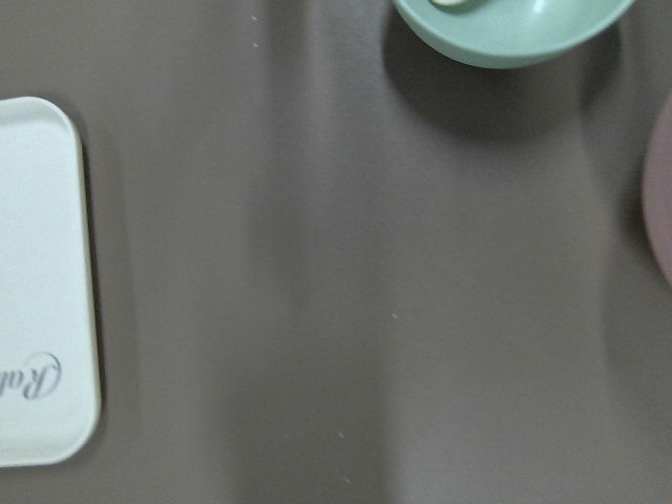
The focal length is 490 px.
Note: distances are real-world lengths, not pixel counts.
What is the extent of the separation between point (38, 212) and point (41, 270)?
0.122 feet

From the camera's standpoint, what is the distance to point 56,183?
12.25 inches

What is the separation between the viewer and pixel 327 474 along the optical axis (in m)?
0.282

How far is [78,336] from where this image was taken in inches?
11.95

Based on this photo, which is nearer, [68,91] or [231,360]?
[231,360]

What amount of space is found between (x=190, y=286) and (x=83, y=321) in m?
0.073

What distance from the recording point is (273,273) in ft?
0.960

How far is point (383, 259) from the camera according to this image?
11.25 inches

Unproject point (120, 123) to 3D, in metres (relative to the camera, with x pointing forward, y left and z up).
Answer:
(0.309, 0.138, 0.081)

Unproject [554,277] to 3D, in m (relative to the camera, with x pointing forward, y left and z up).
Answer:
(0.275, -0.123, -0.015)

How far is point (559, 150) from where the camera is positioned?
0.912 feet

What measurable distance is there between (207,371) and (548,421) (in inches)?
7.84

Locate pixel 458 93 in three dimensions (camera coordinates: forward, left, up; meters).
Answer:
(0.286, -0.071, 0.092)

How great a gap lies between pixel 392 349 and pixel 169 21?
24.7 cm

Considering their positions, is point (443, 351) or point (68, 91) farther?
point (68, 91)

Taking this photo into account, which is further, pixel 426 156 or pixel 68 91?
pixel 68 91

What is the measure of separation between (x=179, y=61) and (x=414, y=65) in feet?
0.482

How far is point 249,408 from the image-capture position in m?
0.290

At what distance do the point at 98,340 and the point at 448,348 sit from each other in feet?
0.703

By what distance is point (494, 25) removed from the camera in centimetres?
28.1

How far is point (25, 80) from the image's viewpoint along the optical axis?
1.042ft
